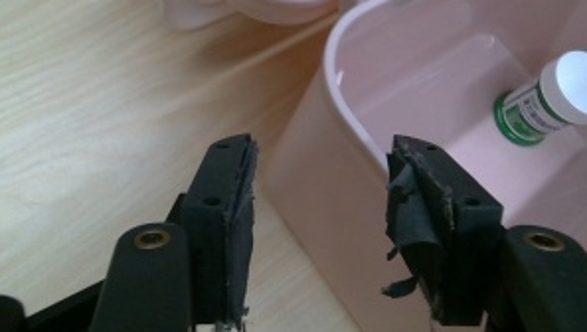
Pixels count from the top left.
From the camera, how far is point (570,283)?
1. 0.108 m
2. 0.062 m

2.

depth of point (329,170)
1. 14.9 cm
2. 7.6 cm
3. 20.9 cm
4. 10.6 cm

1.

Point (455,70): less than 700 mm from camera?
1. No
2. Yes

2.

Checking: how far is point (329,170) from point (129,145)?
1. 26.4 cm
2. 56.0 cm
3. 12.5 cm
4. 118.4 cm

3.

